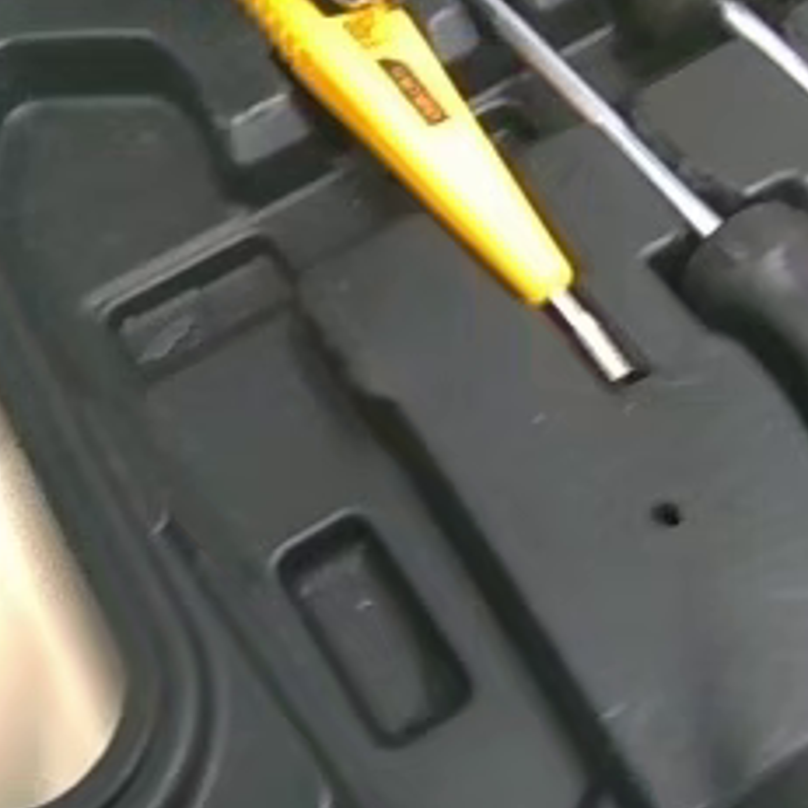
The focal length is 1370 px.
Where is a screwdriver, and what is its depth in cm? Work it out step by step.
Location: (365, 61)
Edge pixels: (362, 141), (438, 64)
Span in pixels = sqrt((438 - 362)^2 + (141 - 64)^2) = 108 px
Actual span ≈ 1.6 cm
Distance = focal length * actual span / span in pixels = 1370 * 1.6 / 108 = 20.3 cm
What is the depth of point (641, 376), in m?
0.167
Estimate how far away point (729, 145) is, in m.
0.185
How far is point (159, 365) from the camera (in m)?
0.189
